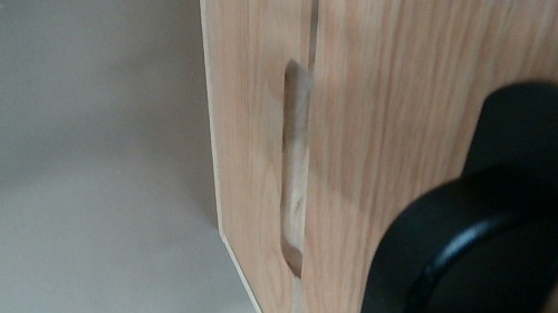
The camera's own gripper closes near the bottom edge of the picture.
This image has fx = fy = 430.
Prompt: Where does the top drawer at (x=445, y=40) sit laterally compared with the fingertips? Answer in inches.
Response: right 2.1in

